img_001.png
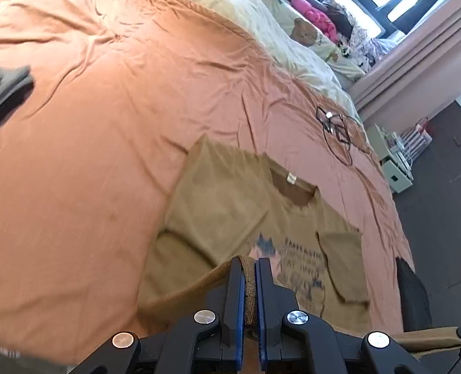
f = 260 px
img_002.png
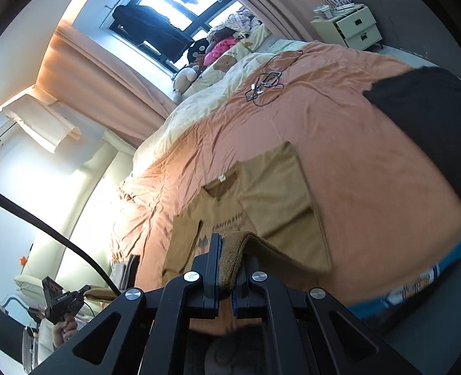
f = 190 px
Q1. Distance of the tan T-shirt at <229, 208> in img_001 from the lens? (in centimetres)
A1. 45.3 centimeters

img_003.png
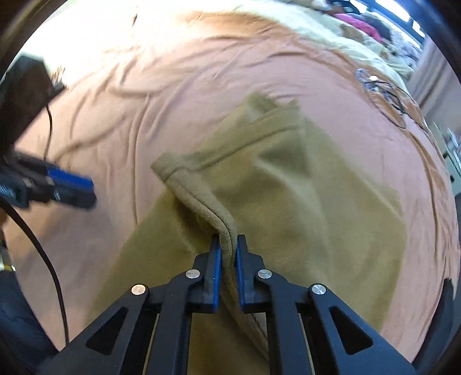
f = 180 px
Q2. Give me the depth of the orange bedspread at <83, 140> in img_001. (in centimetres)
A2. 36.1 centimeters

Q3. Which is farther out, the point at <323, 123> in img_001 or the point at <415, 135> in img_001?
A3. the point at <415, 135> in img_001

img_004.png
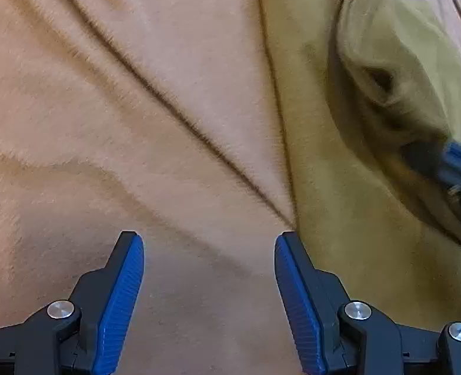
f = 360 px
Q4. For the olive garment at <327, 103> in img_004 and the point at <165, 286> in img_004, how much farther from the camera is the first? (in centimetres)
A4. 4.2 centimeters

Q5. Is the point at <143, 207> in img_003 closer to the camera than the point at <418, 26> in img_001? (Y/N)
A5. Y

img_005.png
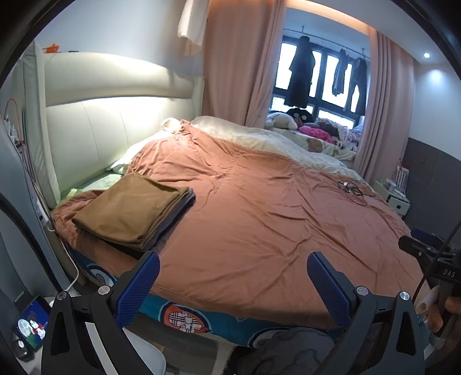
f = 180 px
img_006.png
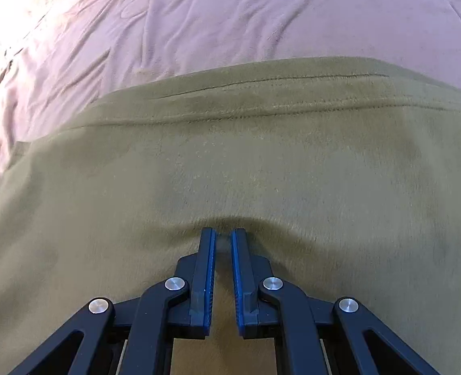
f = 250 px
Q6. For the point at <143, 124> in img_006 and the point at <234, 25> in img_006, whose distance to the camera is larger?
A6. the point at <234, 25> in img_006

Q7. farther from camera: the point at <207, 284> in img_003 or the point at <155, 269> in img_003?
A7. the point at <155, 269> in img_003

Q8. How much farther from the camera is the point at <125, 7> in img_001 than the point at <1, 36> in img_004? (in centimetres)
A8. 51.5 centimeters

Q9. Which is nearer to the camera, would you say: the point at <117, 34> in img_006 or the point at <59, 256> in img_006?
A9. the point at <59, 256> in img_006

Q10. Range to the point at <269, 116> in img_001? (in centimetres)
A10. 77.1 centimeters

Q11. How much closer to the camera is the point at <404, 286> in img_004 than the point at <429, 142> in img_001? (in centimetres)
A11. 145.3 centimeters

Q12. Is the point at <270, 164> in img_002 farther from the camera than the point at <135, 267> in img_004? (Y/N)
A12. Y

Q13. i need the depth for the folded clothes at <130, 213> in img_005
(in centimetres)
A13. 39.5 centimeters

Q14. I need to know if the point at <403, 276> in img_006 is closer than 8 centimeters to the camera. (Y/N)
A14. N

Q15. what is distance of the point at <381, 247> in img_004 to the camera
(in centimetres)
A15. 19.1 centimeters

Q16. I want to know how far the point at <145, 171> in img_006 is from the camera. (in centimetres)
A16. 15.9 centimeters

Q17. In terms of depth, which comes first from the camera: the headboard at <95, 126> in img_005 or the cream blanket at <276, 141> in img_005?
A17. the headboard

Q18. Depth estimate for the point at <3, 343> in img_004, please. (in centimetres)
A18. 6.4 centimeters

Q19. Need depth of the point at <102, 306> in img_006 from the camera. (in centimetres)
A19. 7.1 centimeters

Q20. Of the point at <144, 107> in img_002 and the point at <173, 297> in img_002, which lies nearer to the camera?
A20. the point at <173, 297> in img_002

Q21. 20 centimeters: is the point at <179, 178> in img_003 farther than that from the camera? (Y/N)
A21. N

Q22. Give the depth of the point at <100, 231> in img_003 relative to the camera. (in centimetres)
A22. 15.0 centimeters

